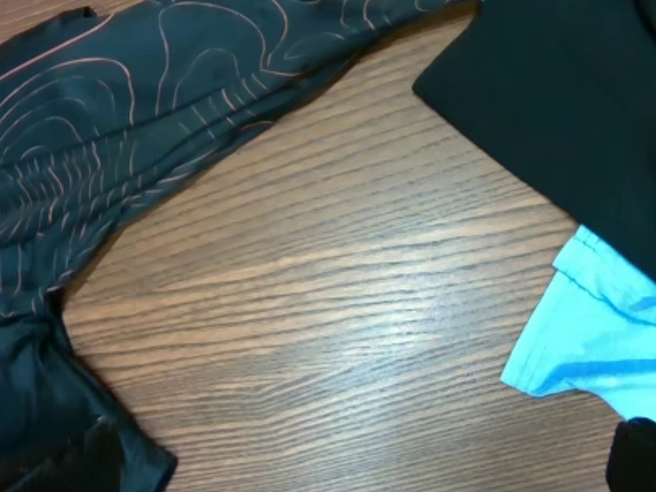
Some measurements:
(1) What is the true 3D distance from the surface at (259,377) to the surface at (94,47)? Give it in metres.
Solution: approx 0.265 m
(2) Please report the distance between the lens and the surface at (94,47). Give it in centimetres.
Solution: Roughly 38.9 cm from the viewpoint.
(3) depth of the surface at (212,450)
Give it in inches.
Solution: 12.4 in from the camera.
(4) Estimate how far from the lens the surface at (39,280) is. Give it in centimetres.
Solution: Approximately 36.4 cm.
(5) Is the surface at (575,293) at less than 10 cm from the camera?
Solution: No.
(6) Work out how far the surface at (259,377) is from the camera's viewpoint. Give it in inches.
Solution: Somewhere near 12.5 in.
